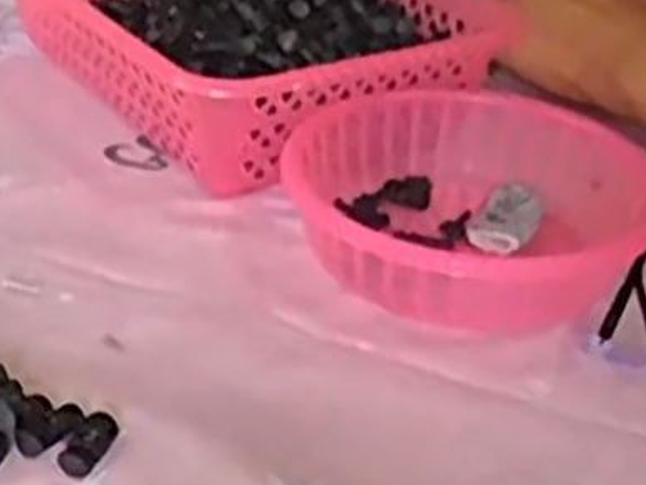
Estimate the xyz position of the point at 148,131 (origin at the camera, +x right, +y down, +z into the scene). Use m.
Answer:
(-0.095, -0.061, 0.673)

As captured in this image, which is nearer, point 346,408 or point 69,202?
point 346,408

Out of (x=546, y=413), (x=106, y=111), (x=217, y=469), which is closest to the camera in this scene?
(x=217, y=469)

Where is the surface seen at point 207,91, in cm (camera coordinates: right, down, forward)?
(-5.5, -7.1, 58.4)

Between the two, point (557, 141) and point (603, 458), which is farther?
point (557, 141)

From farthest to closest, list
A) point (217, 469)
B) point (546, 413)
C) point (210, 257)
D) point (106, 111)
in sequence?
point (106, 111) > point (210, 257) > point (546, 413) > point (217, 469)

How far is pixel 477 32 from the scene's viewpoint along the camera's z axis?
0.667 metres

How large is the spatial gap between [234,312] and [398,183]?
0.137m

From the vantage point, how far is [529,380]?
20.26 inches

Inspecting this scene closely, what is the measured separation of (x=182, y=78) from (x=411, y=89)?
120 millimetres

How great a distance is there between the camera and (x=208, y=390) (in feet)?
1.597

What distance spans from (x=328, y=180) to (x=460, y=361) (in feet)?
0.446

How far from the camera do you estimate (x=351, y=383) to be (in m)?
0.508

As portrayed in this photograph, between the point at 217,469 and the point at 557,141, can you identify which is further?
the point at 557,141

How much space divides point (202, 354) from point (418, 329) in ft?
0.307

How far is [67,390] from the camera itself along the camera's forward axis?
0.478 meters

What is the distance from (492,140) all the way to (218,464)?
26.2 cm

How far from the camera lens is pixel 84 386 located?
48.0 centimetres

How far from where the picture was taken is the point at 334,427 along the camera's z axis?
0.480 metres

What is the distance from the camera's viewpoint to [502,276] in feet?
1.649

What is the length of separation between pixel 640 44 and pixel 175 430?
36.5 cm

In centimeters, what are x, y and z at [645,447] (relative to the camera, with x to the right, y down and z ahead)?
(12.1, 7.7, 48.6)

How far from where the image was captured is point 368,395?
19.78 inches
